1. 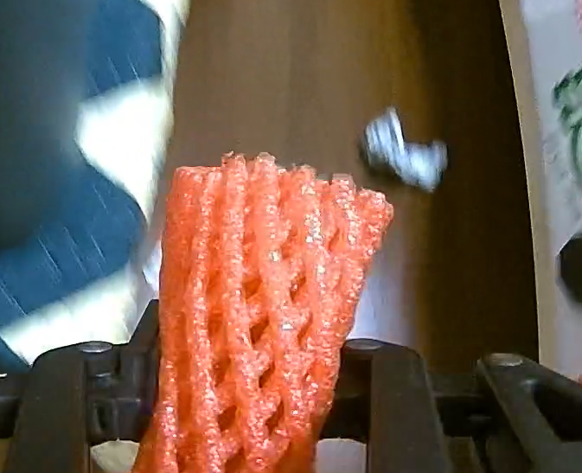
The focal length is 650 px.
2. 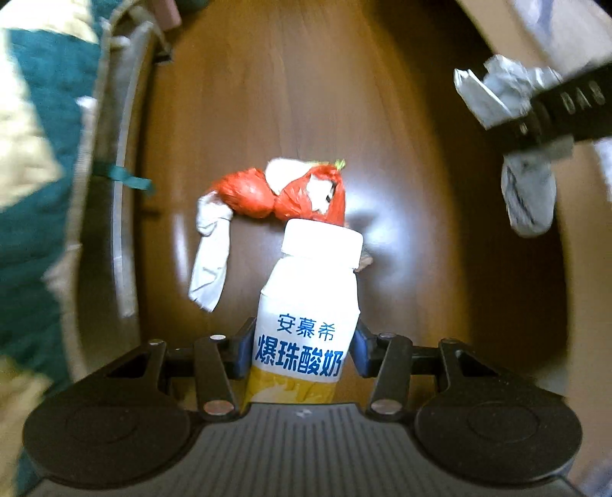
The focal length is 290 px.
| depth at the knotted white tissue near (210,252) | 33.4 cm |
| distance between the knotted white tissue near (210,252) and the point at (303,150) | 18.5 cm |
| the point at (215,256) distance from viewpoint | 33.4 cm |
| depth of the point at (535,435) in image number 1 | 7.7 cm |
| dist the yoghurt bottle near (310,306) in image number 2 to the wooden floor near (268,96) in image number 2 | 37.8 cm |
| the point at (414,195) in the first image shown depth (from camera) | 90.2 cm |
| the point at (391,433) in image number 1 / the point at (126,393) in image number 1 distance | 4.2 cm |
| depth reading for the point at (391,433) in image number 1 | 7.9 cm |
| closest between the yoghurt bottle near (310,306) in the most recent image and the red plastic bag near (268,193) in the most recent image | The yoghurt bottle |
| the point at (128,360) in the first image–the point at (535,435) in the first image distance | 6.3 cm |
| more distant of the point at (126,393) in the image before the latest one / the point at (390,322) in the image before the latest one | The point at (390,322) in the image before the latest one |
